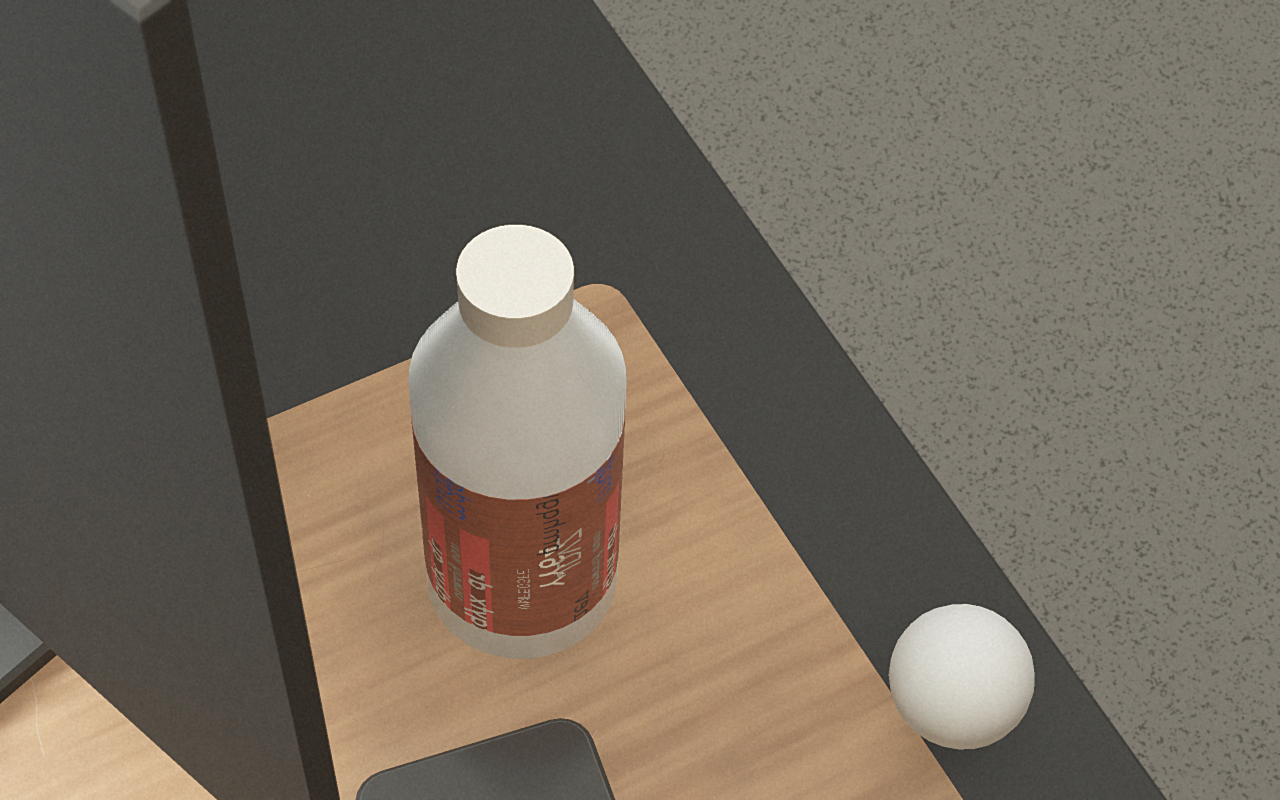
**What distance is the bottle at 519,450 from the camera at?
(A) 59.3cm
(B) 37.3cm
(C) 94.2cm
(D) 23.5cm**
A

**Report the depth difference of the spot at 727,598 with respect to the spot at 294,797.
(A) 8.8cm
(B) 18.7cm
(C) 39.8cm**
B

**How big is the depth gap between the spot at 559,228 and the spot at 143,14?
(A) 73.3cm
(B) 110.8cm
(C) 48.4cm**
C

